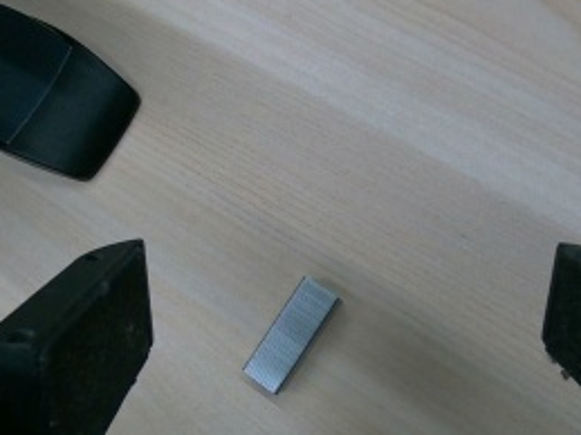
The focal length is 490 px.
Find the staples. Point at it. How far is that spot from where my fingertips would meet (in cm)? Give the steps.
Where the fingertips would meet: at (342, 263), depth ≈ 11.2 cm
Staples: at (294, 337), depth ≈ 14.3 cm
Ahead = object depth - fingertip depth = 14.3 - 11.2 = 3.1 cm
Right of the fingertips ≈ -1.2 cm
Down from the fingertips ≈ 2.4 cm
Distance = √(ahead² + right² + down²) = √(3.1² + (-1.2)² + 2.4²) = 4.1 cm
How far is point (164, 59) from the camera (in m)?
0.183
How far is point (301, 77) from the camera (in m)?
0.172
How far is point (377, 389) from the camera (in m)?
0.146
